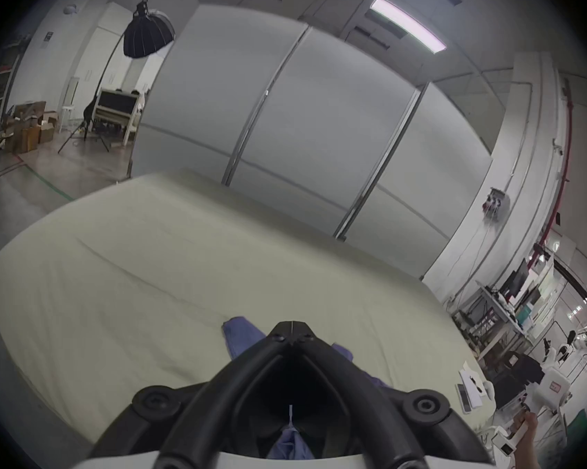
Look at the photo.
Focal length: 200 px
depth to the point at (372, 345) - 19.9 inches
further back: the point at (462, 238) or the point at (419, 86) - The point at (462, 238)
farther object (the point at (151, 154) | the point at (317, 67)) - The point at (151, 154)
